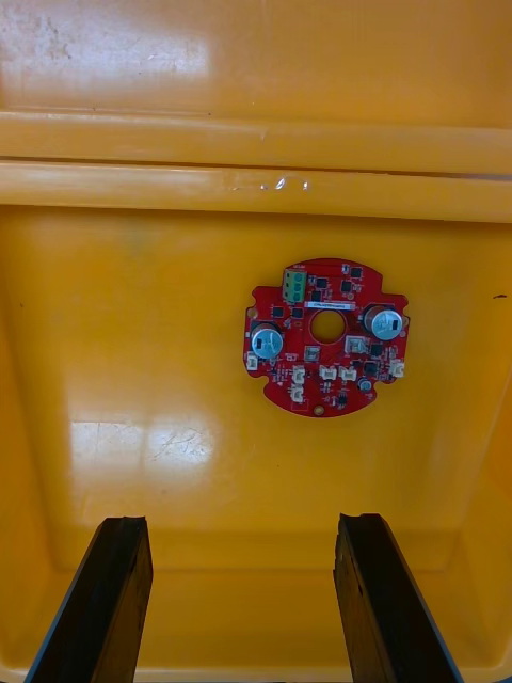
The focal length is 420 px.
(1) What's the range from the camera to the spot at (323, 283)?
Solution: 0.226 m.
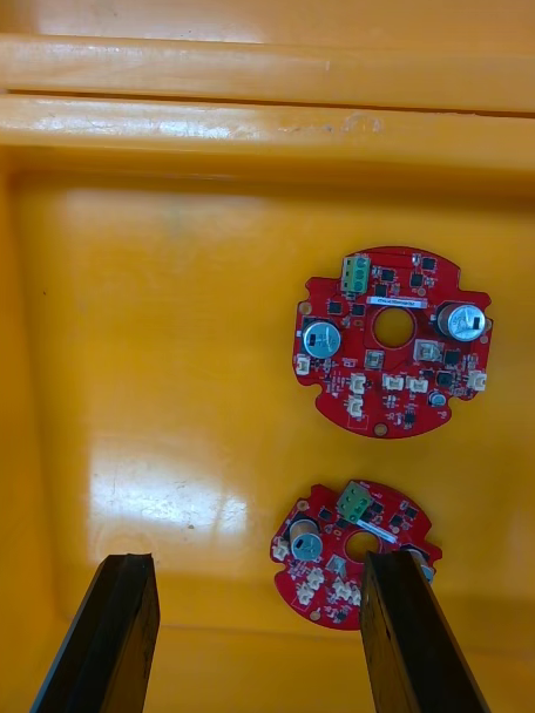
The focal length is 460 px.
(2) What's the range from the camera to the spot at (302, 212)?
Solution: 0.209 m.
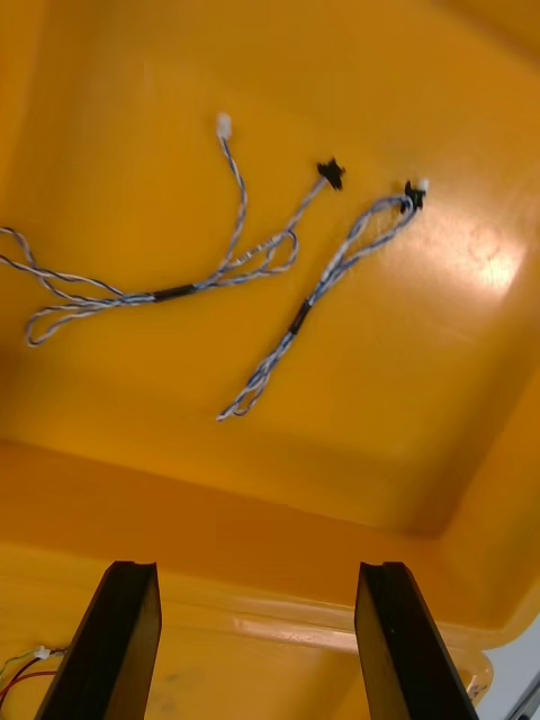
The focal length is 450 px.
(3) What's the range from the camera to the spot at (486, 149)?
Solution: 0.221 m.
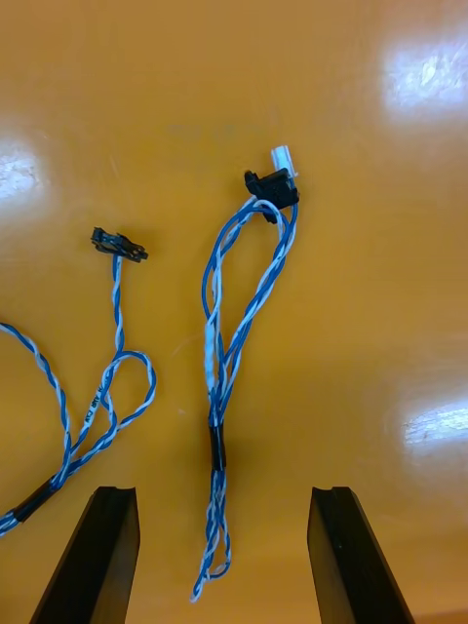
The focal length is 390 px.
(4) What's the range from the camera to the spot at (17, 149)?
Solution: 0.100 m.
